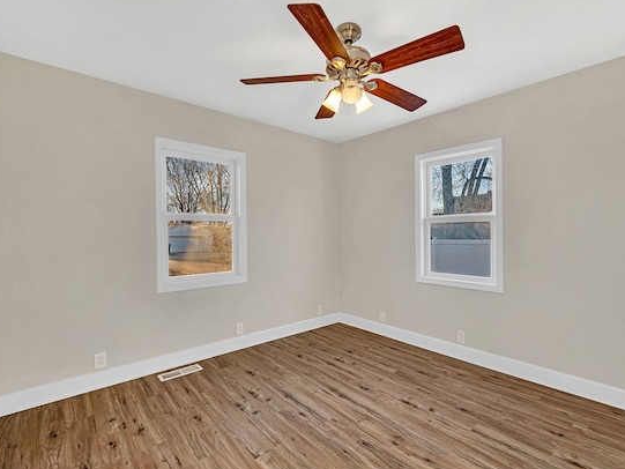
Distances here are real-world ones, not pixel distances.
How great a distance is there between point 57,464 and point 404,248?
11.0 ft

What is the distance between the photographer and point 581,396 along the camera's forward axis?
2.42m

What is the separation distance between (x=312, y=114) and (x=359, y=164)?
1.09 metres

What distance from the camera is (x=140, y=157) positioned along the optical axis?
3050mm

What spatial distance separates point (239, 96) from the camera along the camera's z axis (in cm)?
311

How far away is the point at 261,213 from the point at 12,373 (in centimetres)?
245

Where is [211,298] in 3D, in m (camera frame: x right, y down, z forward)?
(-1.05, 0.68, 3.50)

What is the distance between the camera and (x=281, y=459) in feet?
6.31

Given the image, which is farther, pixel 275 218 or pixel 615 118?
pixel 275 218

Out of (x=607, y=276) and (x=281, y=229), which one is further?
(x=281, y=229)

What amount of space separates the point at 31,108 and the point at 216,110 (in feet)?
4.83

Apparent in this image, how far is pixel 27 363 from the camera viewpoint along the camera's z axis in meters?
2.57

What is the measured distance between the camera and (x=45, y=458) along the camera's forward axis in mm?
2020

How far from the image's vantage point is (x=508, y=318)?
2.88 metres

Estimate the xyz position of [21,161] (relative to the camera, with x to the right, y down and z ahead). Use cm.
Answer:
(-214, -55, 254)

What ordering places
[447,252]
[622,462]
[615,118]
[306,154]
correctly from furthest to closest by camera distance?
[306,154], [447,252], [615,118], [622,462]

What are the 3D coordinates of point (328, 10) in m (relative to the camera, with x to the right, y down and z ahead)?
(0.10, -1.30, 1.85)

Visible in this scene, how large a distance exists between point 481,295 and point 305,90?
8.46ft

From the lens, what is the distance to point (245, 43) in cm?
223

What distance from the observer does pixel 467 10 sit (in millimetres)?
1827

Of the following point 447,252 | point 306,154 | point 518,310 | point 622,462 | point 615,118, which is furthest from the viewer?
point 306,154

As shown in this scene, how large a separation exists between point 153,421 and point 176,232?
1.67 metres
